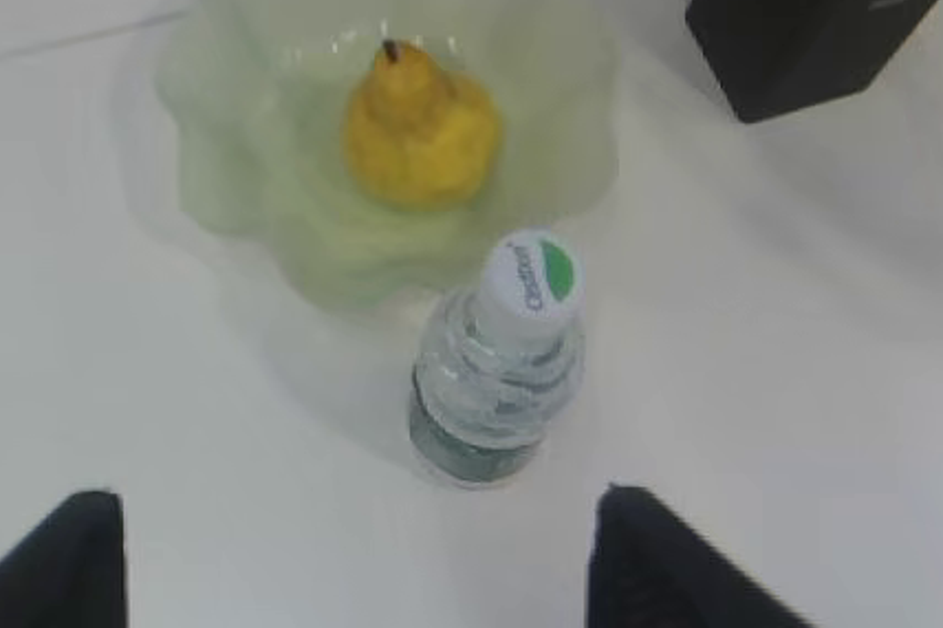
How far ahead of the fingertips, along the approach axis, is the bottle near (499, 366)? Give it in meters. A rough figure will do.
0.23 meters or so.
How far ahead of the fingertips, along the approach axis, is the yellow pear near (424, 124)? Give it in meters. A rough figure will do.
0.38 meters or so.
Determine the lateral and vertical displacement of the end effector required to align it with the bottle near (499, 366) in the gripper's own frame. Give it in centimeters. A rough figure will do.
Move 5 centimeters right and 8 centimeters down.
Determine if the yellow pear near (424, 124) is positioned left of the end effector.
Nope
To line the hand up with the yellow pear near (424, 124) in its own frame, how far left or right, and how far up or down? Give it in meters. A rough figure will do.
It's 0.03 meters right and 0.04 meters down.
